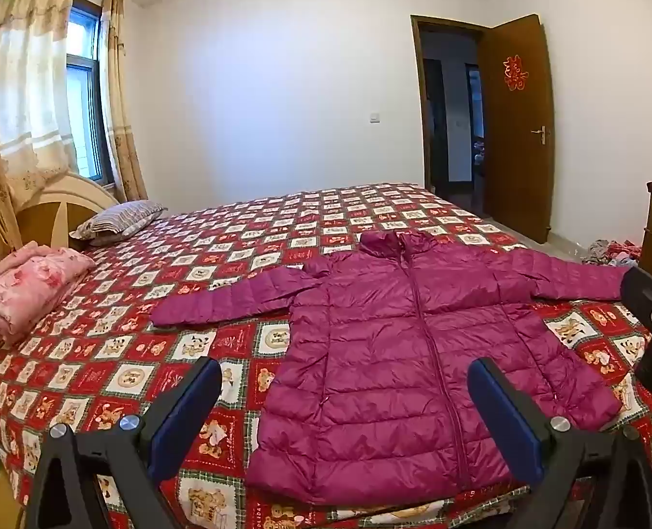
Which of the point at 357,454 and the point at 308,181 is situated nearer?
the point at 357,454

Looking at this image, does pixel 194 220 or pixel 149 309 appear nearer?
pixel 149 309

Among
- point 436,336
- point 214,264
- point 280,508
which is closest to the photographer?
point 280,508

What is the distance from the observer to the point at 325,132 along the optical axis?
2108 millimetres

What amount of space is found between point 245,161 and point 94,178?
114.2 centimetres

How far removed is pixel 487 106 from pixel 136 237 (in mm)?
2799

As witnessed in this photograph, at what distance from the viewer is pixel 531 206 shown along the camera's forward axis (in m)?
1.90

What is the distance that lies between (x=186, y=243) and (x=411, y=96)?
2019 mm

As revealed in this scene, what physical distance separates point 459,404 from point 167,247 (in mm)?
1010

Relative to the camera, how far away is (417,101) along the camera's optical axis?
2.06m

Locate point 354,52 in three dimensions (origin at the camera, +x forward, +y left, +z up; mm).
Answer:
(1863, -188, 1628)

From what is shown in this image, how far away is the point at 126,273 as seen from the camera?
781 mm

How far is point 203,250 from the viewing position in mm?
864

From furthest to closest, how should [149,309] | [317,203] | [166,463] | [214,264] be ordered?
[317,203] > [214,264] > [149,309] > [166,463]

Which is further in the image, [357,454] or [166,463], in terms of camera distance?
[357,454]

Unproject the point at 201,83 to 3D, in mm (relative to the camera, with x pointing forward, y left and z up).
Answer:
(1811, 953, 1364)

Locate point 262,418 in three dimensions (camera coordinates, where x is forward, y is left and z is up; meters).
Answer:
(0.280, 0.069, -0.161)

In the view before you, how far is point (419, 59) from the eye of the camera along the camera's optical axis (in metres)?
1.91

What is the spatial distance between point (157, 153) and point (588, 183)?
120.11 inches

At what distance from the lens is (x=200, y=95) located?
185.0 centimetres

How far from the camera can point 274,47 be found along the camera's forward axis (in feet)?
5.86

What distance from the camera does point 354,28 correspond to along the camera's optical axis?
1.77 meters

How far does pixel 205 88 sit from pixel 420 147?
5.785 feet
